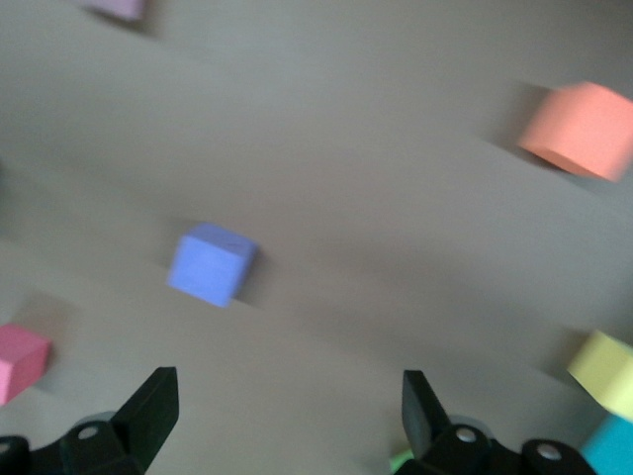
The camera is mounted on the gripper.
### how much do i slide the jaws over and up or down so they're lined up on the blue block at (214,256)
0.092 m to the left / 0.016 m up

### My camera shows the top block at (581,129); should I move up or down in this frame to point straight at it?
Up

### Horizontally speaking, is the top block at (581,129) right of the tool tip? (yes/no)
Yes

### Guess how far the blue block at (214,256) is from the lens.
0.385 m

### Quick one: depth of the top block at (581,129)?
0.330 m

